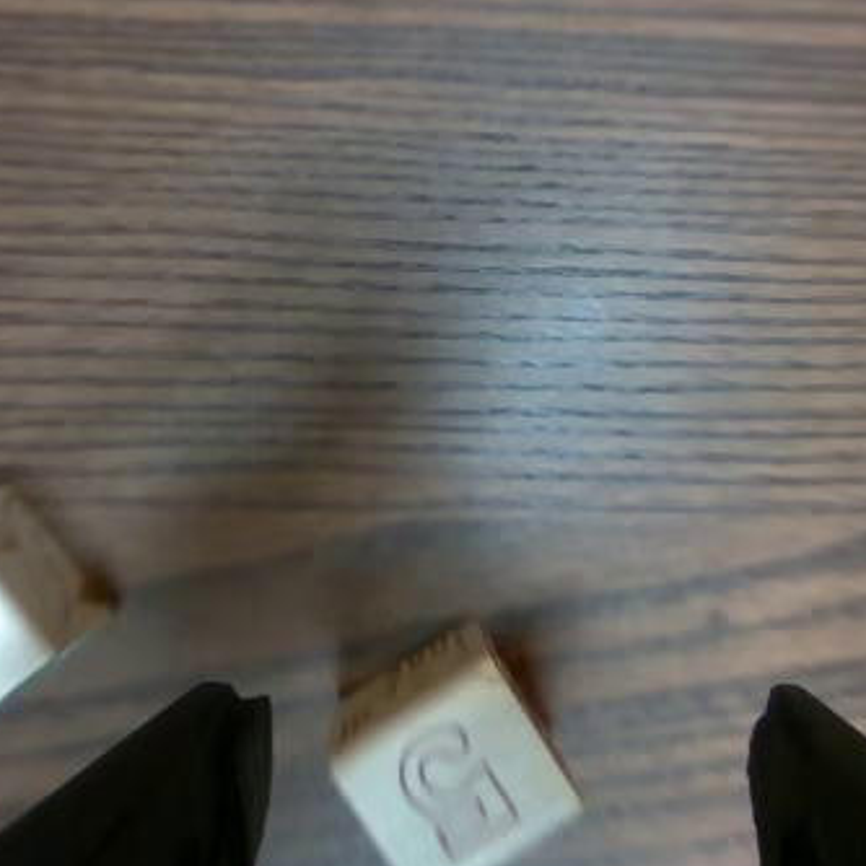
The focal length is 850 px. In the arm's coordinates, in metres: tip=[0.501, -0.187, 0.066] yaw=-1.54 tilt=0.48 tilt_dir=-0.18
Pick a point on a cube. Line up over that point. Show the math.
Cube: pixel (447, 771)
Where the gripper would land: (447, 643)
Error right in the image ≈ -0.001 m
Error up in the image ≈ -0.017 m
Image right, in the arm's axes = (cos(yaw), sin(yaw)) = (cos(-1.54), sin(-1.54)) = (0.031, -1.000)
Image up, in the arm's axes = (-sin(yaw), cos(yaw)) = (1.000, 0.031)
Move = error right · image right + error up · image up = -0.001 · (0.031, -1.000) + (-0.017) · (1.000, 0.031) = (-0.017, 0.000) m
Goal = tip + move = (0.501, -0.187) + (-0.017, 0.000) = (0.484, -0.187) m
Distance to move = √((-0.017)² + 0.000²) = 0.017 m
Lined up before moving (within 0.02 m)? 0.017 < 0.02, so yes
